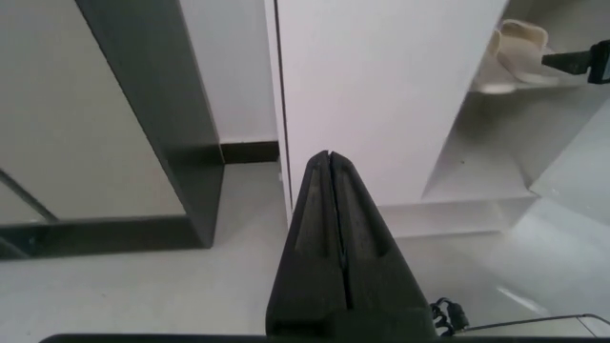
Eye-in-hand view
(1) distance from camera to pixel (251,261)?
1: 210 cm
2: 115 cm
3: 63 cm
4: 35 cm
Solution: 3
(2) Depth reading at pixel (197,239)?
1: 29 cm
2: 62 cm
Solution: 2
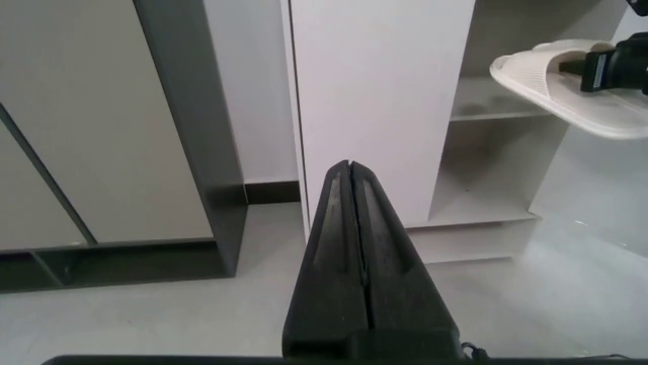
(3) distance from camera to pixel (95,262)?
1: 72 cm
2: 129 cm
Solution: 1
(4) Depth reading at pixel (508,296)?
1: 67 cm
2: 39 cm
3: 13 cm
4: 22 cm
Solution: 1
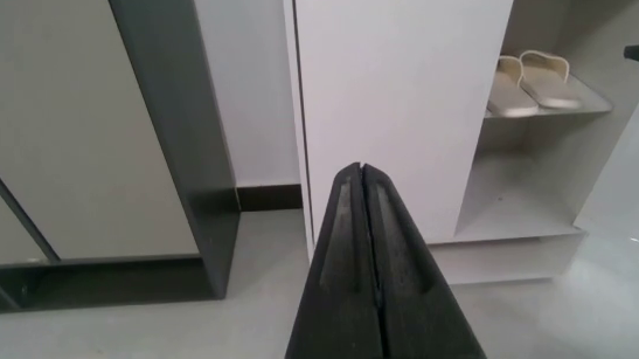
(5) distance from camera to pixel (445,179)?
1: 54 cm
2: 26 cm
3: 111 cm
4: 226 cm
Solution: 1
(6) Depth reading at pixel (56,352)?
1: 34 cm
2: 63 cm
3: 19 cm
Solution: 2
